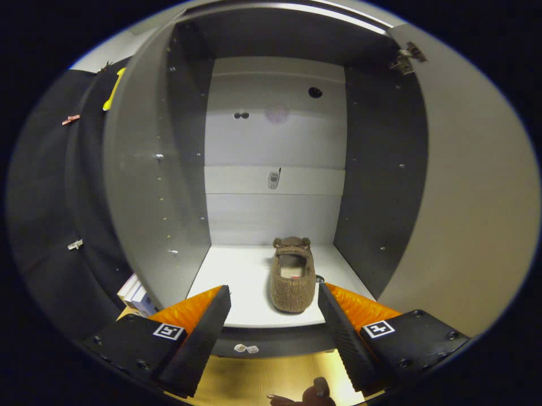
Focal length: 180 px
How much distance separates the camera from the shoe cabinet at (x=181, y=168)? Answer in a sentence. Looking through the camera, the shoe cabinet at (x=181, y=168) is about 27.7 cm away.
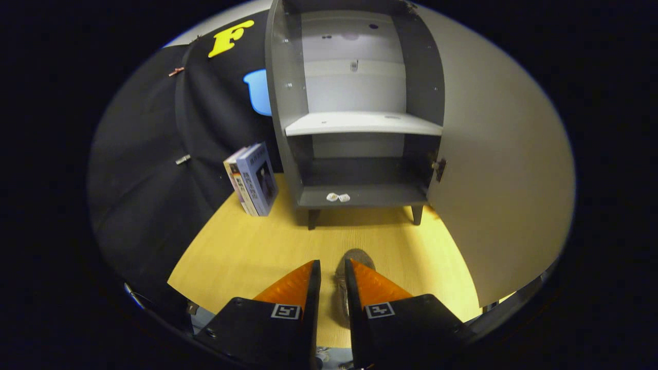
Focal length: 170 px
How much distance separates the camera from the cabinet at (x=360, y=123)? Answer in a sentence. Looking through the camera, the cabinet at (x=360, y=123) is about 29.7 cm away.
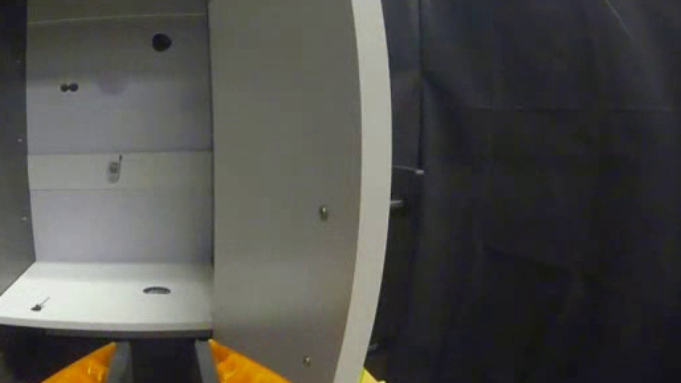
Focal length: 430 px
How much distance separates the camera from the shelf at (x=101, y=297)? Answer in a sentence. Looking through the camera, the shelf at (x=101, y=297) is about 53.3 cm away.
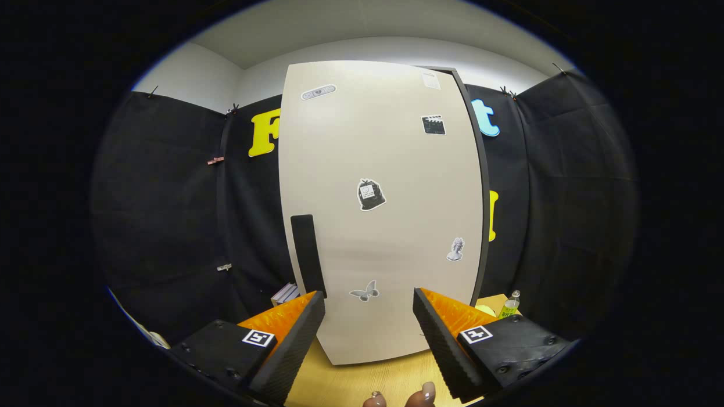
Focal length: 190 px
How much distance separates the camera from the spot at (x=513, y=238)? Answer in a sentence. Looking through the camera, the spot at (x=513, y=238) is about 77.5 cm away.
